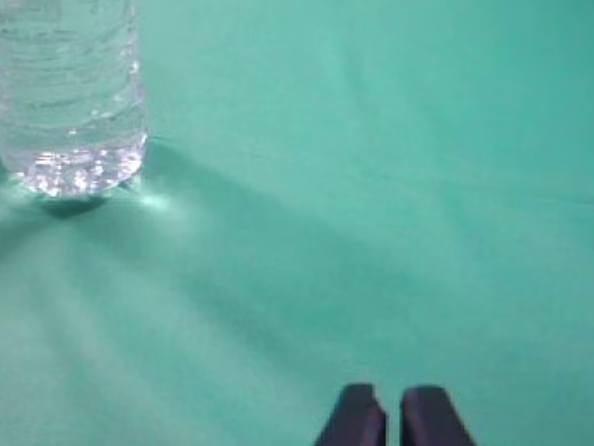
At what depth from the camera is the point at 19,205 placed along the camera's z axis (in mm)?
361

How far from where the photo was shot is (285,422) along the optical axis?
27.9cm

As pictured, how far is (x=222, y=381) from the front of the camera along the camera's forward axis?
0.29 metres

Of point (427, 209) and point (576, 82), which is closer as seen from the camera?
point (427, 209)

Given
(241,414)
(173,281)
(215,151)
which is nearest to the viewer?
(241,414)

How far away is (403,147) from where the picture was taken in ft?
1.31

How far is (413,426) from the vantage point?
102 millimetres

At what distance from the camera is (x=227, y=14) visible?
49.9cm

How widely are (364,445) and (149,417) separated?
0.643ft

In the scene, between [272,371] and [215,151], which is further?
[215,151]

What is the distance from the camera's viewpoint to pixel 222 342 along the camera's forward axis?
0.31m

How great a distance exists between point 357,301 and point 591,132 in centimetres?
17.5

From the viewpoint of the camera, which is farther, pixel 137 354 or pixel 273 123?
pixel 273 123

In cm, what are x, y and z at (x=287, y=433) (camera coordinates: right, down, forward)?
(-0.3, 6.8, 27.6)

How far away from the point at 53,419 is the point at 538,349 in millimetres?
167

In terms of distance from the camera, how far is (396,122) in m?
0.42

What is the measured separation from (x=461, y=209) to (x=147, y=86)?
0.18 m

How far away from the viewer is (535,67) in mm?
462

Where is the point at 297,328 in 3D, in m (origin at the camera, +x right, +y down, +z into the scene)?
(0.001, 0.039, 0.311)

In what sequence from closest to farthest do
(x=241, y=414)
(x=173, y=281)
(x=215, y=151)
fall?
(x=241, y=414) → (x=173, y=281) → (x=215, y=151)

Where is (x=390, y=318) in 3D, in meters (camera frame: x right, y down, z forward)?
(0.035, 0.036, 0.314)

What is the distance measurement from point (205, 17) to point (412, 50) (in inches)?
4.83

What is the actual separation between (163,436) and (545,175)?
21.3 centimetres
